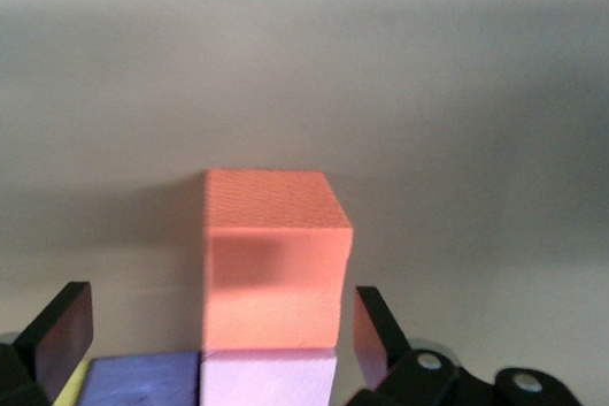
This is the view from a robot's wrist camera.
Prompt: Starting above the pink block at pixel column 264, row 380, does the gripper need to move left in the image to reach the purple block at pixel column 143, row 383?
Response: Yes

Prompt: If the pink block at pixel column 264, row 380 tows the purple block at pixel column 143, row 383 behind it, which way is the pair heading in the image, right or left?
Response: Right

